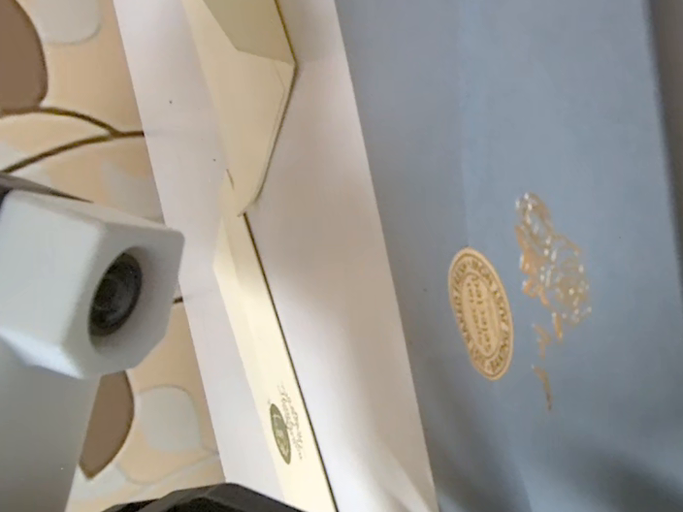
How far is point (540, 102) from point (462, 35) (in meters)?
0.026

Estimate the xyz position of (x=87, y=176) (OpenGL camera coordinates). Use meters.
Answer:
(-0.205, 0.061, -0.672)

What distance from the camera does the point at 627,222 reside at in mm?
89

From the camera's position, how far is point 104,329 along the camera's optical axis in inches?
6.66

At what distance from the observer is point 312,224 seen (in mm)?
238

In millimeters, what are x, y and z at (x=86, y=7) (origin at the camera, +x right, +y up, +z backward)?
(-199, 193, -667)

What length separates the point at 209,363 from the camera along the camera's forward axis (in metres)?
0.582

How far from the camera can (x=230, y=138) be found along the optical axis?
1.048ft

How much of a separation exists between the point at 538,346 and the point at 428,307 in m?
0.047

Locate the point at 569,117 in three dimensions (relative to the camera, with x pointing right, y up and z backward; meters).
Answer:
(0.035, 0.020, -0.097)

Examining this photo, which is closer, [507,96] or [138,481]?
[507,96]

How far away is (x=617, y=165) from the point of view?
0.088m

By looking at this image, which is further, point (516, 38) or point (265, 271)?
point (265, 271)

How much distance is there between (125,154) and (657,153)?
64.4 centimetres

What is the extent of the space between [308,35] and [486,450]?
0.124 metres

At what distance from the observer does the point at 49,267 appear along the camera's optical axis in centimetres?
16.0

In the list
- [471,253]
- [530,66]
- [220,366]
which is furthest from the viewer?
[220,366]

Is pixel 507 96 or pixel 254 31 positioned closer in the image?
pixel 507 96

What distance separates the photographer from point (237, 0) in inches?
8.59

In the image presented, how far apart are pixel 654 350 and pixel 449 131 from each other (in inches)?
2.51

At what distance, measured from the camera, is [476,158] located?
126 mm

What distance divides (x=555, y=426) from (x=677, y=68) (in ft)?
0.218

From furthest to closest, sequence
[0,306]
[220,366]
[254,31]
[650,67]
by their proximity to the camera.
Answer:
[220,366]
[254,31]
[0,306]
[650,67]
